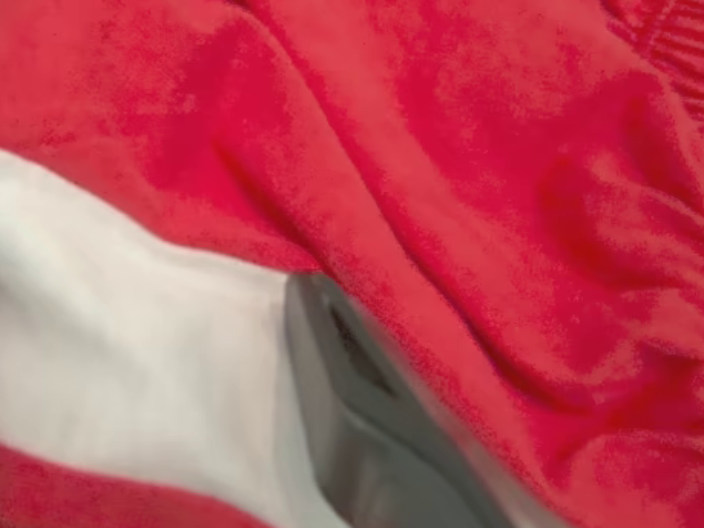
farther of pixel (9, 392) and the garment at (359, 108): the garment at (359, 108)
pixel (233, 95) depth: 4.5 in
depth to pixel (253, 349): 4.1 in
